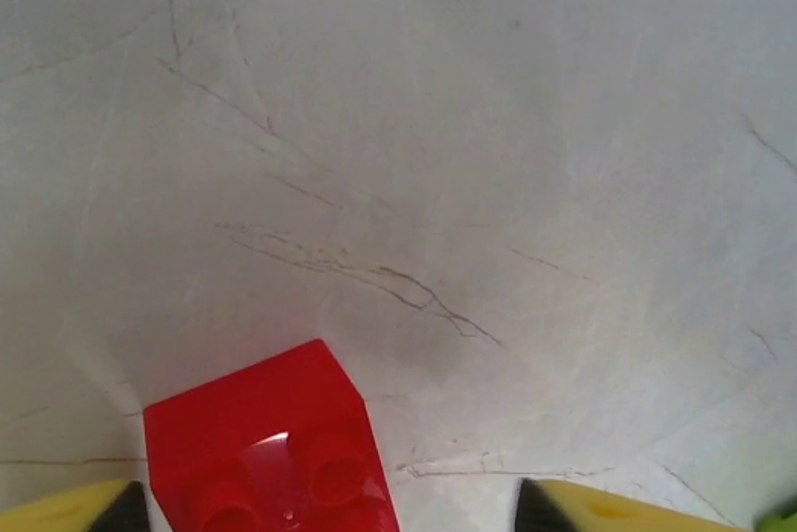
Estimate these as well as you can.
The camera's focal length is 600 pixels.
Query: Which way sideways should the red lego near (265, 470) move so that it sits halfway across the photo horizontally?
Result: Right
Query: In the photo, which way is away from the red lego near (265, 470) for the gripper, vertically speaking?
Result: Down
